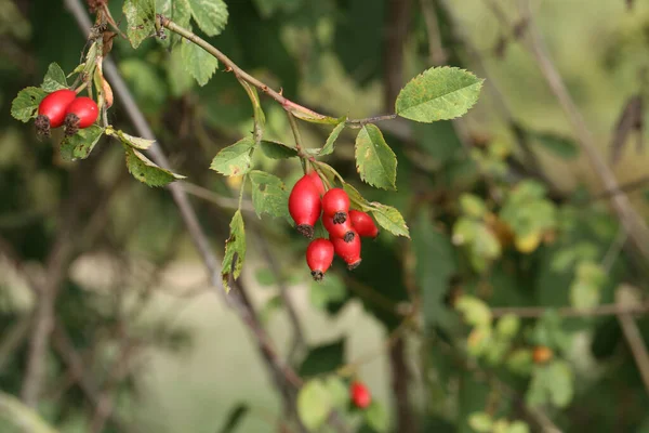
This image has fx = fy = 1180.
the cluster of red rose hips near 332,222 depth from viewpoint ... 37.7 centimeters.
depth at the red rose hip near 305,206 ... 37.8 centimeters.
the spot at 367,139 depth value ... 38.9 centimeters.
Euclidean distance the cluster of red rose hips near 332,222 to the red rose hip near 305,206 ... 1.0 centimeters.
